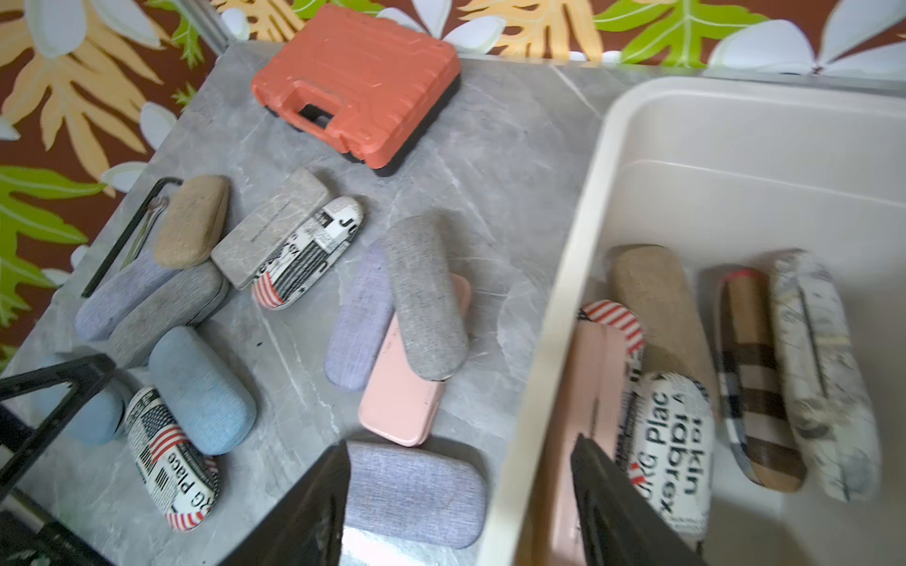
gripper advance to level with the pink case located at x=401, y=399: 6.3 inches
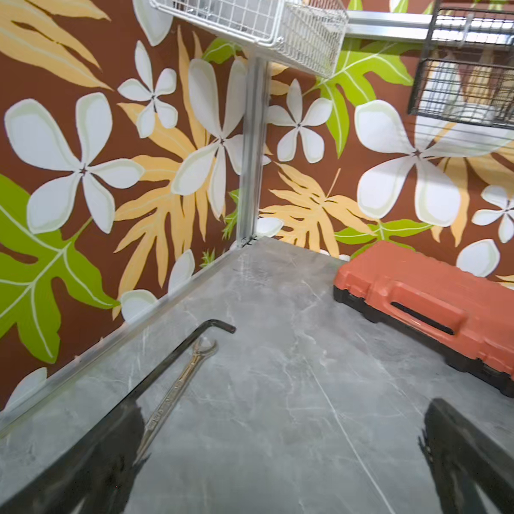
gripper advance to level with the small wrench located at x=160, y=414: 4.7 inches
